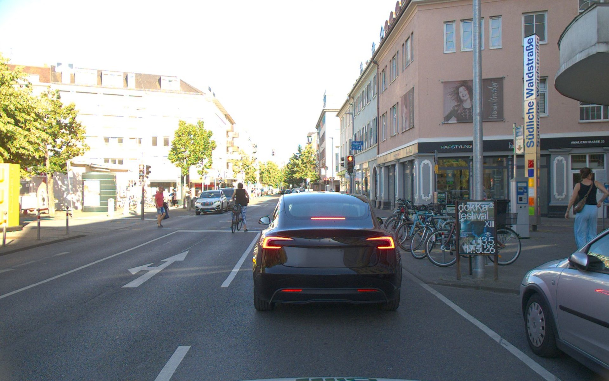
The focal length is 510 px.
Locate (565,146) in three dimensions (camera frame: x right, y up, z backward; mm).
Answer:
(12542, 1892, -25117)

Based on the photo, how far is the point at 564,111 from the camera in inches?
991

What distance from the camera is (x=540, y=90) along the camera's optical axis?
17.2m

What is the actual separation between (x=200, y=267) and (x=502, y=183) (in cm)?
2045

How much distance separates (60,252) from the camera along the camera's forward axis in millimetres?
13818

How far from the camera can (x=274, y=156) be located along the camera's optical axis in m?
65.0

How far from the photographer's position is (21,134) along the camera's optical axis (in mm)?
20635

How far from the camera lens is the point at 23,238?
1704 centimetres

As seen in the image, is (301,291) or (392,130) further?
(392,130)

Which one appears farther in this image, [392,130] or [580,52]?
[392,130]

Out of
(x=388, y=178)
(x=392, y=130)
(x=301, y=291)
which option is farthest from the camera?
(x=388, y=178)

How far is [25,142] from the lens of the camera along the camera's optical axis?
20385mm

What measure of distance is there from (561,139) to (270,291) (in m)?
23.5

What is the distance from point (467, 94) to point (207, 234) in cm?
1610

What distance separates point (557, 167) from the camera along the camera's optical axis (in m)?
25.2

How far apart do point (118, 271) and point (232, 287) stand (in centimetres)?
292

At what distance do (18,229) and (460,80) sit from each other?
21468mm

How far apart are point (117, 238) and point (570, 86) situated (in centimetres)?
1411

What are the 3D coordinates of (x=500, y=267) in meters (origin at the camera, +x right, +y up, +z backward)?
(3.19, -1.28, -8.53)

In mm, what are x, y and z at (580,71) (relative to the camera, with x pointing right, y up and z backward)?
(5488, 2231, -10365)

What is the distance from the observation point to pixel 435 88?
2718cm

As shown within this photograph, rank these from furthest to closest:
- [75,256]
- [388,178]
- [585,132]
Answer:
[388,178] > [585,132] > [75,256]

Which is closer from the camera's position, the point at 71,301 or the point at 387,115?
the point at 71,301
